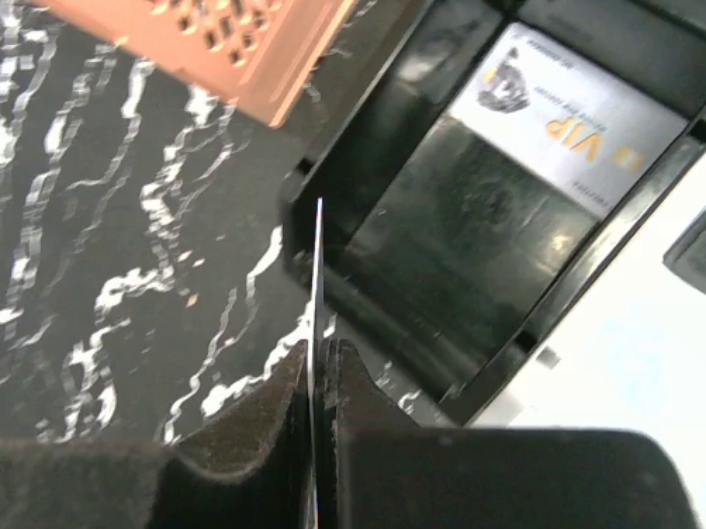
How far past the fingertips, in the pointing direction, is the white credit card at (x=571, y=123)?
13.9 cm
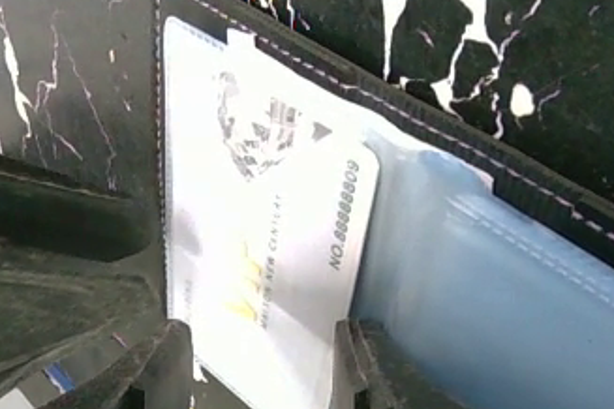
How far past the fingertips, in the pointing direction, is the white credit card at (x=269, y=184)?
2.4 cm
